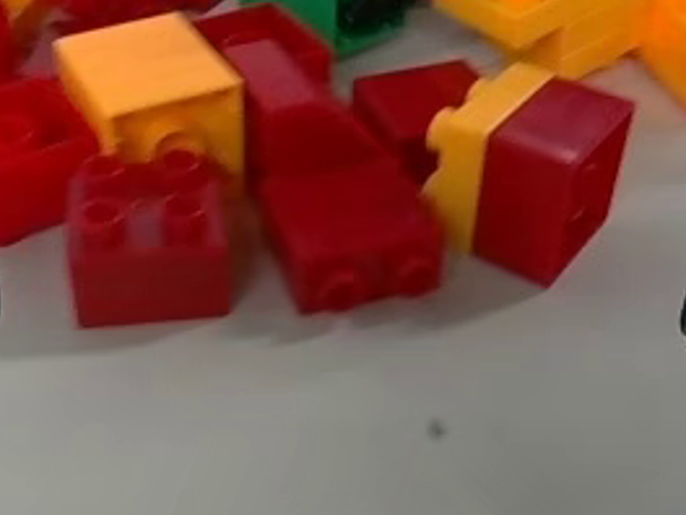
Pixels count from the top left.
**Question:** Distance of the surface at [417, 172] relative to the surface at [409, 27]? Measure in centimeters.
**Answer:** 9.2 centimetres

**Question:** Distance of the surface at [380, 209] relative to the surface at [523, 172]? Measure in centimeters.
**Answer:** 3.0 centimetres

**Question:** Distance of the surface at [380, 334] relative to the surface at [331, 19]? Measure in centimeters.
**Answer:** 11.4 centimetres

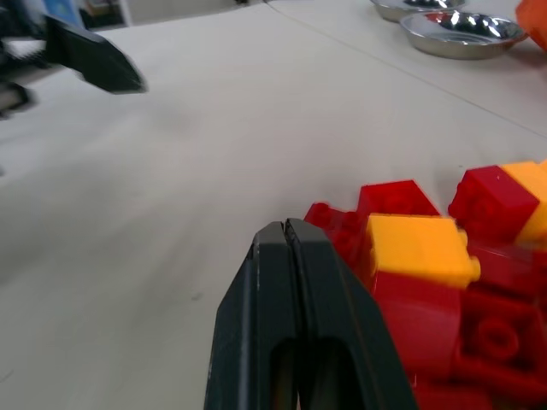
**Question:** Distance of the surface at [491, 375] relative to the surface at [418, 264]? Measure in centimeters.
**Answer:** 4.0 centimetres

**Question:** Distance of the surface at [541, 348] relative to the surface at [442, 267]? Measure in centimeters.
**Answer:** 3.9 centimetres

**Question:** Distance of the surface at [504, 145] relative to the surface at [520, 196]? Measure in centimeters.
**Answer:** 10.1 centimetres

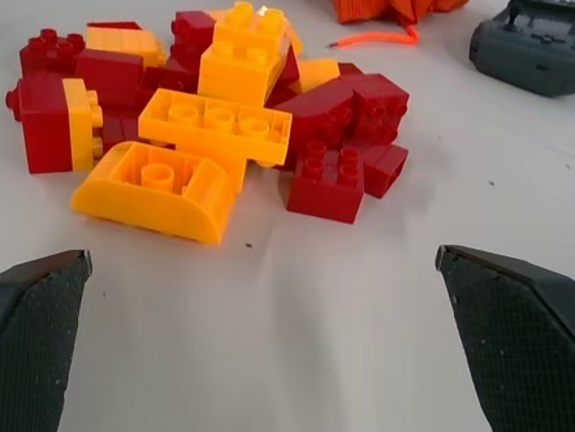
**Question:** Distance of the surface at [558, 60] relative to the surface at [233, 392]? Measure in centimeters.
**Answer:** 35.0 centimetres

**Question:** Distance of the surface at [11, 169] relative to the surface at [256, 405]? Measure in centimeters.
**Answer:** 14.9 centimetres

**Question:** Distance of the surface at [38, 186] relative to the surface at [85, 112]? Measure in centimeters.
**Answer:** 3.8 centimetres

